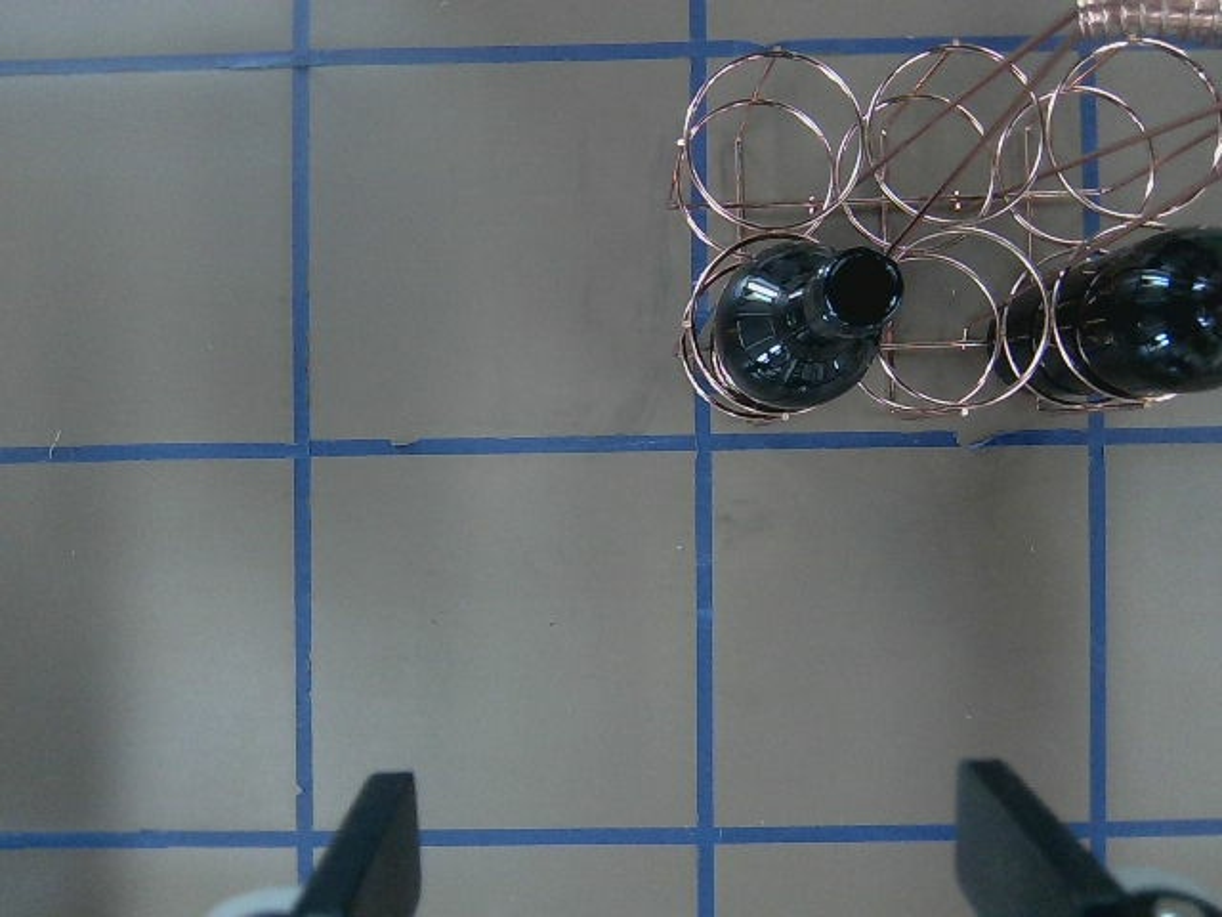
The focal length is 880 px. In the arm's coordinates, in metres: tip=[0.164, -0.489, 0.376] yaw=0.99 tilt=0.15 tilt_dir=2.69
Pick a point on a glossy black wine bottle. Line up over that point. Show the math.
Glossy black wine bottle: at (804, 310)
Spot straight below the gripper: (650, 585)
Offset right in the image ≈ 0.053 m
Offset up in the image ≈ 0.117 m
Image right, in the arm's axes = (cos(yaw), sin(yaw)) = (cos(0.99), sin(0.99)) = (0.549, 0.836)
Image up, in the arm's axes = (-sin(yaw), cos(yaw)) = (-0.836, 0.549)
Move = offset right × image right + offset up × image up = 0.053 × (0.549, 0.836) + 0.117 × (-0.836, 0.549) = (-0.069, 0.109) m
New position = tip + move = (0.164, -0.489) + (-0.069, 0.109) = (0.095, -0.380) m
Distance to move = √((-0.069)² + 0.109²) = 0.129 m
Lined up before moving (within 0.02 m)? 0.129 ≥ 0.02, so no
